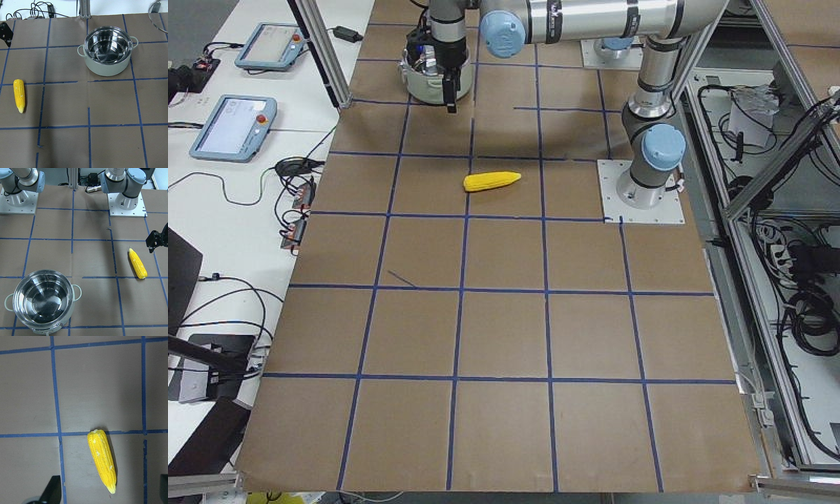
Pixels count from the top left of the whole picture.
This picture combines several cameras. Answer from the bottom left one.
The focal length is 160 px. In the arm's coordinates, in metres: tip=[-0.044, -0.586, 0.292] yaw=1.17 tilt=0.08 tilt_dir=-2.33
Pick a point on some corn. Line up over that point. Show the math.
Corn: pixel (102, 460)
Going straight down, the gripper lands at: (110, 432)
Offset right in the image ≈ -0.020 m
Offset up in the image ≈ -0.064 m
Image right, in the arm's axes = (cos(yaw), sin(yaw)) = (cos(1.17), sin(1.17)) = (0.390, 0.921)
Image up, in the arm's axes = (-sin(yaw), cos(yaw)) = (-0.921, 0.390)
Move = offset right × image right + offset up × image up = -0.020 × (0.390, 0.921) + (-0.064) × (-0.921, 0.390) = (0.051, -0.043) m
Target = tip + move = (-0.044, -0.586) + (0.051, -0.043) = (0.007, -0.629) m
Distance to move = √(0.051² + (-0.043)²) = 0.067 m
Lined up already (within 0.02 m)? 0.067 ≥ 0.02, so no
